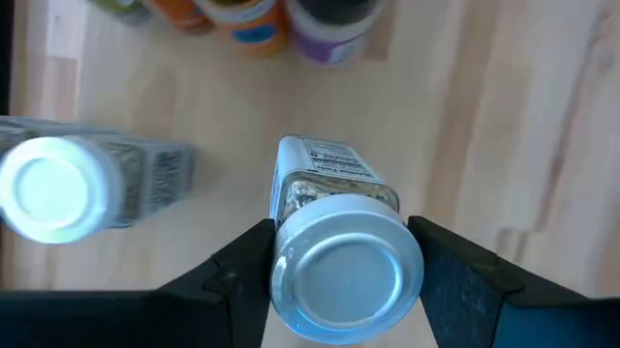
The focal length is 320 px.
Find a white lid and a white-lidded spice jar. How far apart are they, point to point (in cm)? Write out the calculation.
White lid: pixel (61, 179), depth ≈ 12.6 cm
White-lidded spice jar: pixel (84, 183), depth ≈ 12.7 cm
Difference in the image plane ≈ 0.9 cm
Depth difference = 12.7 - 12.6 = 0.1 cm
Distance = √(difference in the image plane² + depth difference²) = √(0.9² + 0.1²) = 0.9 cm
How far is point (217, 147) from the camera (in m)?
0.232
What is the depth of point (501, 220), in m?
0.287
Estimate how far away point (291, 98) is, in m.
0.229
